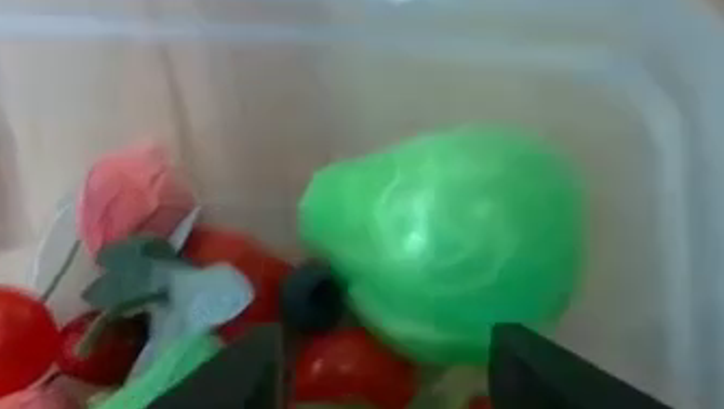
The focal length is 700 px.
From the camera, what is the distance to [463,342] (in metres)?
0.13

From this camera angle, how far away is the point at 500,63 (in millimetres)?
187

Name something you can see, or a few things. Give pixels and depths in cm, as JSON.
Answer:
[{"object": "dark blueberry", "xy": [314, 295], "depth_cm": 13.4}]

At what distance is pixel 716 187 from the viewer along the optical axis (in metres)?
0.18

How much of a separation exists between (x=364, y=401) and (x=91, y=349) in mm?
59

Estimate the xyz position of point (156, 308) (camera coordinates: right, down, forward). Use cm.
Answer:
(-4.1, 2.1, 13.6)

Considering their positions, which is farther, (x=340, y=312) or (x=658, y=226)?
(x=658, y=226)

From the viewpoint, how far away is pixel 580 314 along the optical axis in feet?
0.55

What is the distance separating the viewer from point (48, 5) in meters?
0.19

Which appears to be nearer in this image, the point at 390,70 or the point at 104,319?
the point at 104,319

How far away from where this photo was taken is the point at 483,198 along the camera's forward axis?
0.12m

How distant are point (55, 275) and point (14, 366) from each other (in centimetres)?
3.3

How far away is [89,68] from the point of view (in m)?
0.19

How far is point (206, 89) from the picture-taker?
0.19 meters

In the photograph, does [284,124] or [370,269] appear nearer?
[370,269]

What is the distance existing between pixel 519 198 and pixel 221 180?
0.271 ft

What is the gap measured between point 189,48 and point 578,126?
0.10 m

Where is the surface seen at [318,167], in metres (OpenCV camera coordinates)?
(-0.011, -0.009, 0.179)
